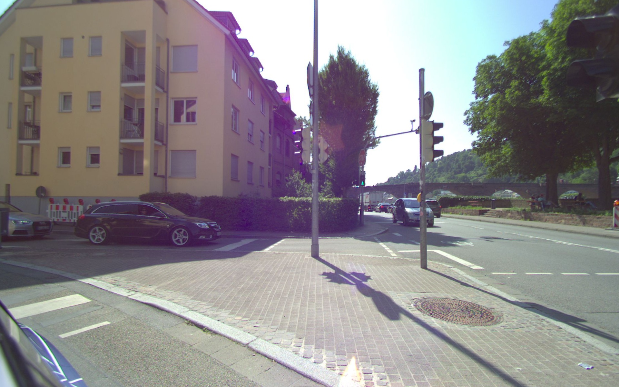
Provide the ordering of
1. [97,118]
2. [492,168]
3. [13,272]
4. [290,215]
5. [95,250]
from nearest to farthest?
[13,272]
[95,250]
[290,215]
[97,118]
[492,168]

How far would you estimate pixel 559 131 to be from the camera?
29626 millimetres

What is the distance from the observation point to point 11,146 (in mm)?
18399

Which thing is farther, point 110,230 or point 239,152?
point 239,152

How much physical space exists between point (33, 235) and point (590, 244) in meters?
19.1

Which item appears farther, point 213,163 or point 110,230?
point 213,163

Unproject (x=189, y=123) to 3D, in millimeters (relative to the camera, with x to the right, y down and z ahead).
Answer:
(-7366, -4313, 20605)

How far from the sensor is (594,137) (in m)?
23.9

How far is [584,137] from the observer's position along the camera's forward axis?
26586 millimetres

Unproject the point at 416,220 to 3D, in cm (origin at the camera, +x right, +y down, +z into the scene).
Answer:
(651, 161, 1880)

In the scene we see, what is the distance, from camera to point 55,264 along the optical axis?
22.8 feet

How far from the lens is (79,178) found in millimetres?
16399

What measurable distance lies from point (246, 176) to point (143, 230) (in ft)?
35.8

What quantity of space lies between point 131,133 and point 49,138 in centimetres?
389

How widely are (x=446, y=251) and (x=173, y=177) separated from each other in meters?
13.9

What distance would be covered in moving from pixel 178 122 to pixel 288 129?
1290 cm

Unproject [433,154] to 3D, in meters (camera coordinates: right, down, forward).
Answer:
(2.61, -0.75, 6.53)

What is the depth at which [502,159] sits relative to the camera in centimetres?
3135

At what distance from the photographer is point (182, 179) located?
1716 cm

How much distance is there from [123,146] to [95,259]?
11.0 metres

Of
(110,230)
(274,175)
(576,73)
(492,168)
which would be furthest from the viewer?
(492,168)

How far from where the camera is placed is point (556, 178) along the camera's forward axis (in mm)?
28599

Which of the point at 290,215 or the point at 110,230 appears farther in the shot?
the point at 290,215
